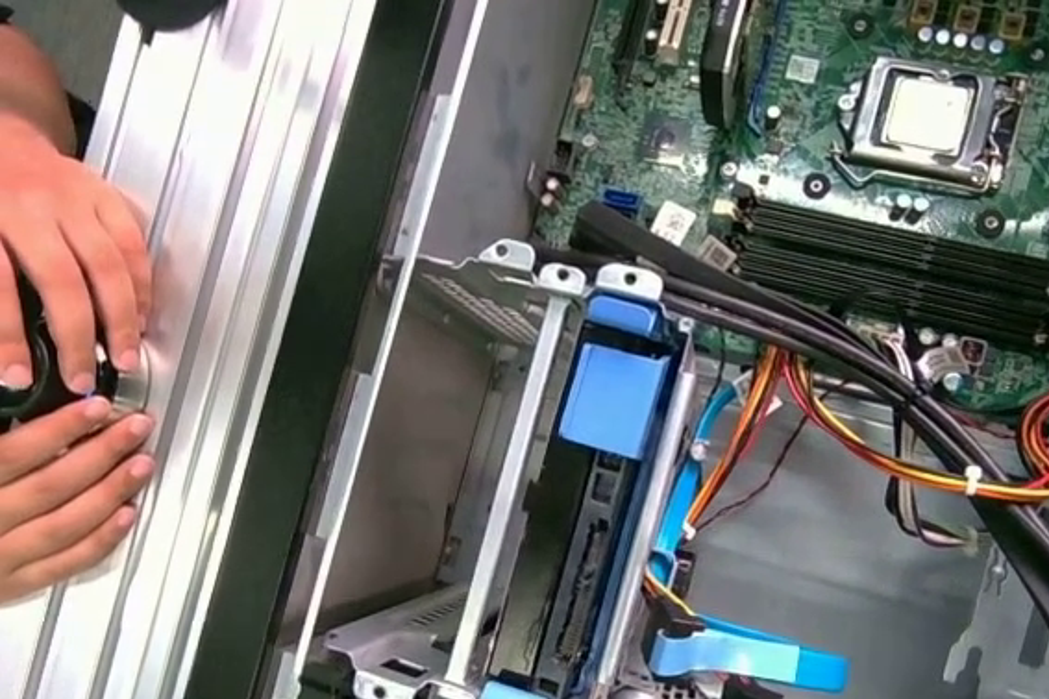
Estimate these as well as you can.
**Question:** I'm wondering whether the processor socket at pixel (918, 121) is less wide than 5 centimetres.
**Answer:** no

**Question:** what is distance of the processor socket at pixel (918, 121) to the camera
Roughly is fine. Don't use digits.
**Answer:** thirty-one centimetres

